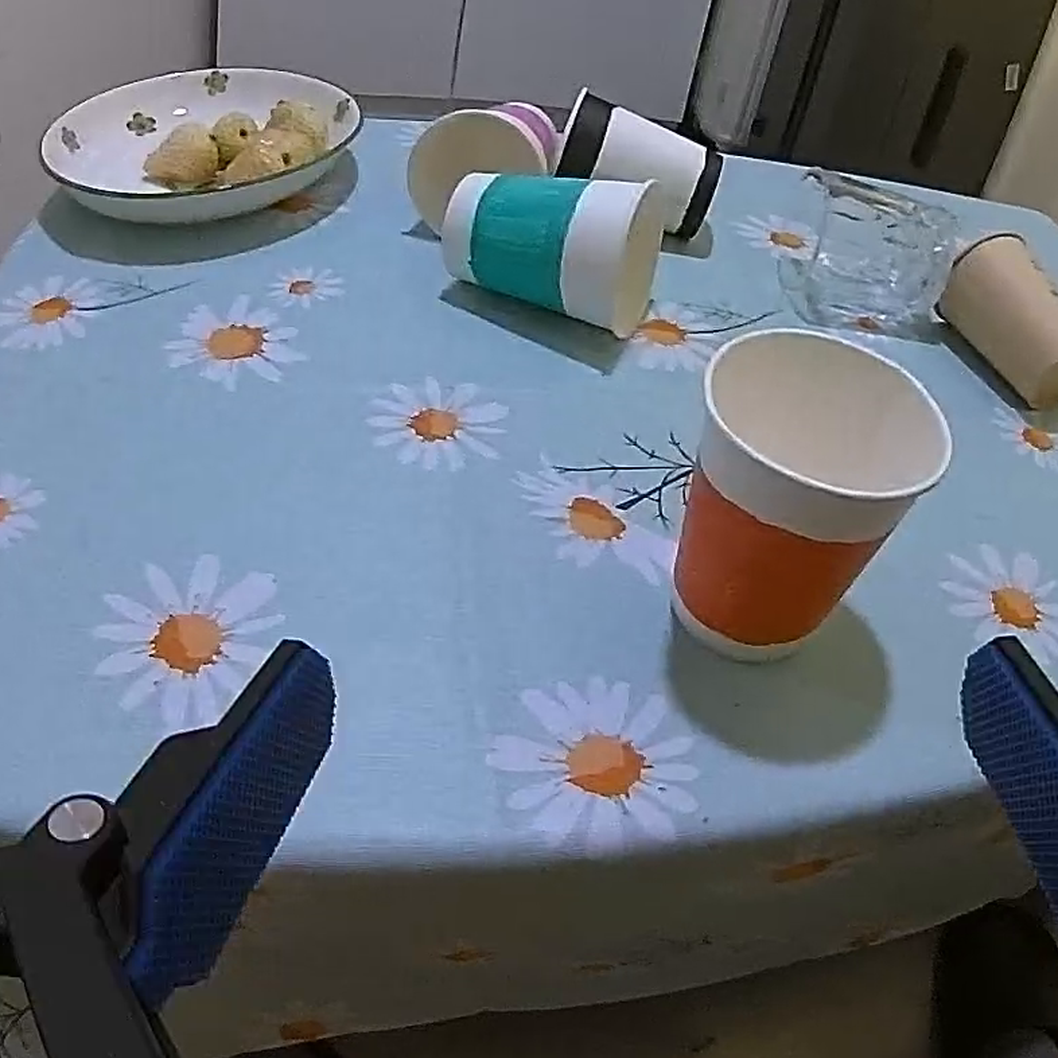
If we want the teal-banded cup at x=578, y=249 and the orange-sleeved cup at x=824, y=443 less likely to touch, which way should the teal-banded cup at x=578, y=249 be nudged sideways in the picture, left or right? Left
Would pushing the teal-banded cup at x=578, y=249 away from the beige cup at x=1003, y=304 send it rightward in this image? No
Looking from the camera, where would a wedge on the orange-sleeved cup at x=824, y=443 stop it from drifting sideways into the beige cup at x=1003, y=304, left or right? Right
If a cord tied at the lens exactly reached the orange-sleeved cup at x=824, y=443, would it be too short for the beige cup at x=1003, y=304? Yes
